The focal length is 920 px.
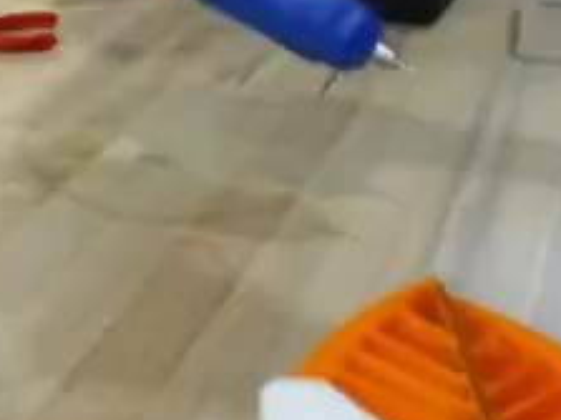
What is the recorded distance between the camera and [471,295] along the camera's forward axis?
48.0cm

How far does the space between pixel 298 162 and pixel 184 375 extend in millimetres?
215

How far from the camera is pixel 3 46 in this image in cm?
73.4

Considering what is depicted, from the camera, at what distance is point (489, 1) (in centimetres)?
87.1

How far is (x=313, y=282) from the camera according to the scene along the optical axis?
1.590 feet

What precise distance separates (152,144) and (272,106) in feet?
0.333

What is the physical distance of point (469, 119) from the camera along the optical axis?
65.8cm

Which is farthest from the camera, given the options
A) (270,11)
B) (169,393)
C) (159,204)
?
(159,204)

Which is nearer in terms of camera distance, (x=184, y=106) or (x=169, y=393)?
(x=169, y=393)

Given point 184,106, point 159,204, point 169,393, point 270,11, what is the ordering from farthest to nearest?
1. point 184,106
2. point 159,204
3. point 270,11
4. point 169,393

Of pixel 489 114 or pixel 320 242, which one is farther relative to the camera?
pixel 489 114

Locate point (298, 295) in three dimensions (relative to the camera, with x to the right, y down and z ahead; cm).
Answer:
(0.9, 4.5, 47.5)

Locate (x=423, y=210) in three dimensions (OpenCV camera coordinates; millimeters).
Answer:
(85, 1, 554)

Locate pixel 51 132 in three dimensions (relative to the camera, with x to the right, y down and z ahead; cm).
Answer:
(-15.7, -5.3, 62.2)

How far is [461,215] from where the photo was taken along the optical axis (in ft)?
1.804

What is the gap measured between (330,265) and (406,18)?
1.215 ft

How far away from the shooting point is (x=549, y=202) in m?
0.565

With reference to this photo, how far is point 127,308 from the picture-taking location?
1.509 ft

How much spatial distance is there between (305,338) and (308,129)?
0.731 ft

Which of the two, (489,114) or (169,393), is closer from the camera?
(169,393)

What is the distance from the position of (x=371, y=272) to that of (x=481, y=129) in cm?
19.4

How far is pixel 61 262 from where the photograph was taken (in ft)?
1.607

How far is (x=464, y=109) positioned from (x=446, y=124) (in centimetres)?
2.9
